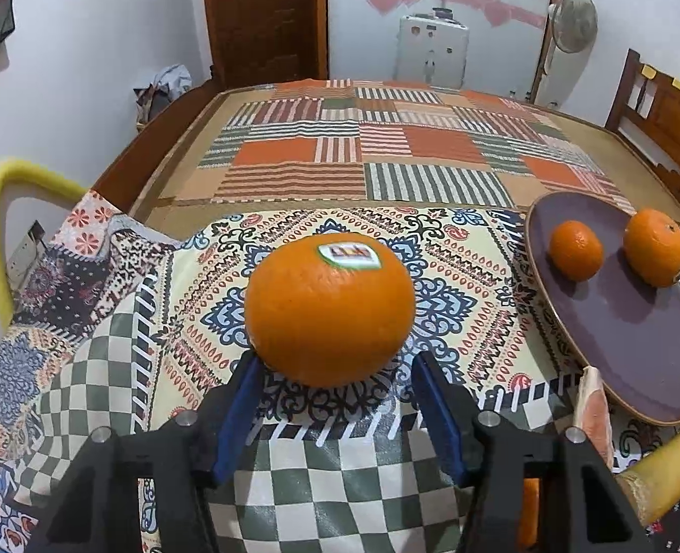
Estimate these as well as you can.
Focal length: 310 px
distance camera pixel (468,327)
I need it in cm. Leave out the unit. 15.1
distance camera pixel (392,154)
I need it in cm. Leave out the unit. 62.1
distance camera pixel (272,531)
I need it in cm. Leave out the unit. 8.3
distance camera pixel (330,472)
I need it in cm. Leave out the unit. 10.7
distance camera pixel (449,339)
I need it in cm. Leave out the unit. 14.7
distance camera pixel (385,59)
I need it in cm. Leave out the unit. 156.8
